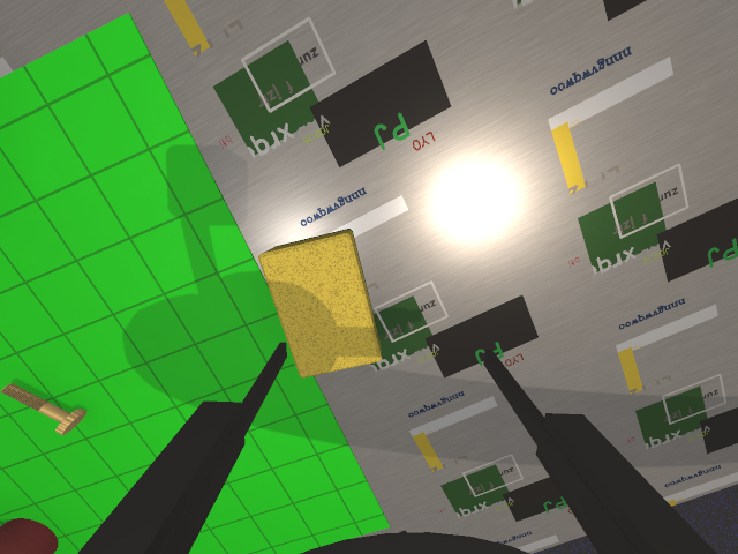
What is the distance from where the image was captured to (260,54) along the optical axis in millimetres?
175

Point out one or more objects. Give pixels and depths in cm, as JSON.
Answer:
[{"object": "bolt", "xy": [46, 407], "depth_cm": 22.7}, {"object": "sponge", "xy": [323, 302], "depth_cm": 18.4}]

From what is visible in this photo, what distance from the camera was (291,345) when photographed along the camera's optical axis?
0.192 metres

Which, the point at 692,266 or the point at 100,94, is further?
the point at 692,266

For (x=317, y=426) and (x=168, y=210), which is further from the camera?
(x=317, y=426)

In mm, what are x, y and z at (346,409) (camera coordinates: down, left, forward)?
(114, 19, 245)

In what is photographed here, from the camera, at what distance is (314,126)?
0.186m

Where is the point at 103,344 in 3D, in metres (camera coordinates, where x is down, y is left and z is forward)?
(0.054, 0.211, 0.225)

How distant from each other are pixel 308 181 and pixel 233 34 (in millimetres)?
94

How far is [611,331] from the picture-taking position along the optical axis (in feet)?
0.745

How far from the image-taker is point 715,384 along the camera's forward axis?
24.1 cm

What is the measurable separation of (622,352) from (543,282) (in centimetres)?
9.6

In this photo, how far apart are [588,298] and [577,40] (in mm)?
173

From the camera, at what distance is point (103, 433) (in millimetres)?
248

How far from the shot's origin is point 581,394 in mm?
243

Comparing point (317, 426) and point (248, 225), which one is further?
point (317, 426)

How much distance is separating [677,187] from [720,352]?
14.9cm

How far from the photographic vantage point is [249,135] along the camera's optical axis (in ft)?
0.614
